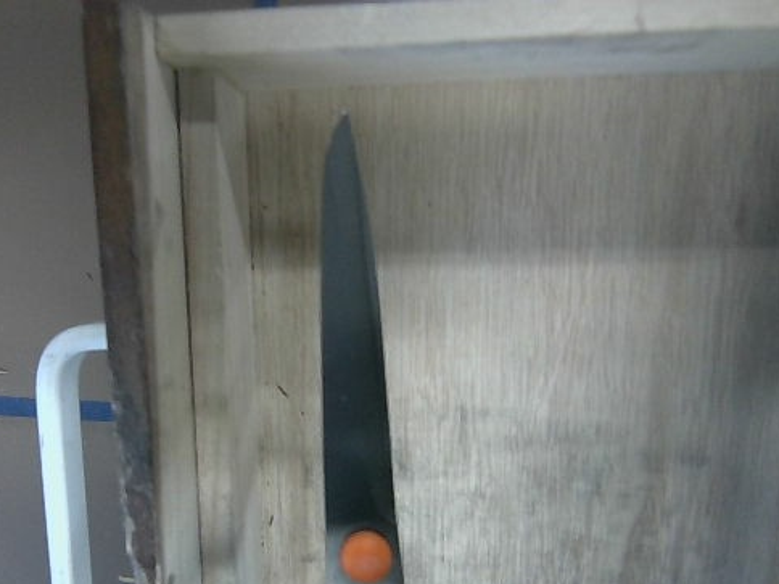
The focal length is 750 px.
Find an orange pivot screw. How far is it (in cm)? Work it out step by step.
Location: (366, 555)
Edge pixels: (366, 530), (366, 583)
Span in pixels = 583 − 530 = 53 px
Physical span ≈ 1.0 cm
Depth = focal length × physical span / span in pixels = 750 × 1.0 / 53 = 14.2 cm
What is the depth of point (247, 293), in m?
0.23
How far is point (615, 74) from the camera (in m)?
0.20
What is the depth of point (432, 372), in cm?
23.0
